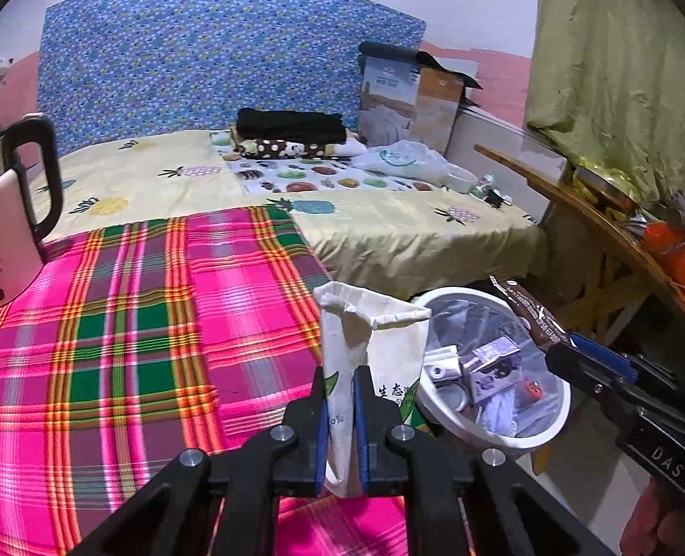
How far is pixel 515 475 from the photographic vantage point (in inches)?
2.04

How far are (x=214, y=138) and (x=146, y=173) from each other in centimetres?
44.8

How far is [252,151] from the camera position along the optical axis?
95.3 cm

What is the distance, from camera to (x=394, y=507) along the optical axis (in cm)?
16.5

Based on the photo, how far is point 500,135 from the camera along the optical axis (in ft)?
3.57

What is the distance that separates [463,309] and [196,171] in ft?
2.73

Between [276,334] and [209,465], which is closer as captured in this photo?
[209,465]

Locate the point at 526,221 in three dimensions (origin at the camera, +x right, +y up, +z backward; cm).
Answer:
(71.3, 23.2, -98.8)

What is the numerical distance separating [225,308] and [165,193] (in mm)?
545

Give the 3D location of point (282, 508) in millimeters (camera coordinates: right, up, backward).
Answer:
(-40, -154, -152)

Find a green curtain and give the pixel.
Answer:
(610,73)

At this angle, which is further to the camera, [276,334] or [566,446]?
[566,446]

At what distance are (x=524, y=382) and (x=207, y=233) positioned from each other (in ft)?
1.54

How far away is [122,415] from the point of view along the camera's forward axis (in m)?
0.17

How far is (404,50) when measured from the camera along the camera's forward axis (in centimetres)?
92.5

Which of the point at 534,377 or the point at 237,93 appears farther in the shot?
the point at 237,93

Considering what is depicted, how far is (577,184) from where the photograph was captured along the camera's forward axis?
732mm

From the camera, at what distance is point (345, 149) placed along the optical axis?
1.09 m
